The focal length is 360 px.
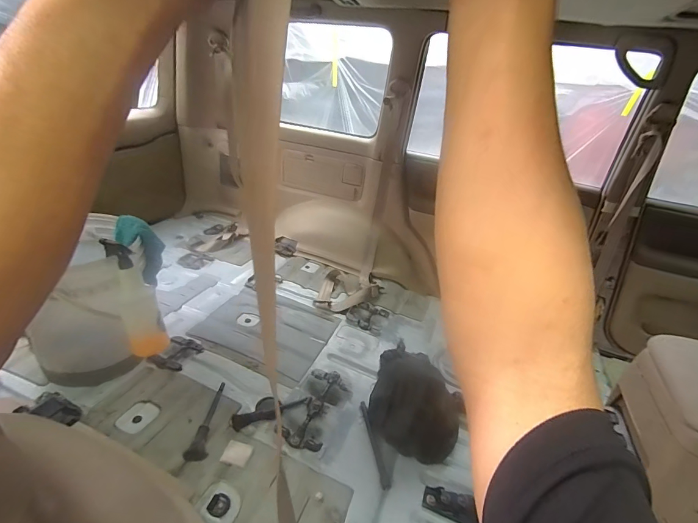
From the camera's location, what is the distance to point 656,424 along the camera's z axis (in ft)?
2.543

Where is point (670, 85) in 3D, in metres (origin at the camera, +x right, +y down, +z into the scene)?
(0.927, -0.509, 1.024)

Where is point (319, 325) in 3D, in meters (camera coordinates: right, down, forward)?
(-0.105, 0.226, 1.263)

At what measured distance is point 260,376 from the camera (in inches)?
39.44

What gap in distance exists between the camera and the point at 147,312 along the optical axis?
0.858 m

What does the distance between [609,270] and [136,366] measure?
65.16 inches

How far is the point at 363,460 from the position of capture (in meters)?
0.863

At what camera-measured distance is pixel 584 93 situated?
1.215 meters

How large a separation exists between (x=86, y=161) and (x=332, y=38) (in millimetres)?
1466

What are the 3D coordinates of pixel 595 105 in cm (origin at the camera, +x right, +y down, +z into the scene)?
(84.8, -53.7, 122.1)

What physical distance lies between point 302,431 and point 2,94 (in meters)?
0.900

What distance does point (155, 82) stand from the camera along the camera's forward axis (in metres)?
1.605

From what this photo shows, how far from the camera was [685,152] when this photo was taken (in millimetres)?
1600

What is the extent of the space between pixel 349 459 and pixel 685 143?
1.953 metres

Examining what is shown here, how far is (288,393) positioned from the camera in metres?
1.002

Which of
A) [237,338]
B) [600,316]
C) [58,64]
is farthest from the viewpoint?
[600,316]

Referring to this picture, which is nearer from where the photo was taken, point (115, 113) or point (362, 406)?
point (115, 113)

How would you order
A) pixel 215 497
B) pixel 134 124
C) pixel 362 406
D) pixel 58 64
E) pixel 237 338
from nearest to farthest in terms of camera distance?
pixel 58 64, pixel 215 497, pixel 362 406, pixel 237 338, pixel 134 124

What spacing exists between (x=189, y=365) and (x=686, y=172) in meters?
2.172

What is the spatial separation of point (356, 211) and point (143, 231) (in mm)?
963

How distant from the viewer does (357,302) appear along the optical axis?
4.562ft

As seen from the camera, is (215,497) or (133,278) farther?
(133,278)

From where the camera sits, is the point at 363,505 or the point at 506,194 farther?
the point at 363,505
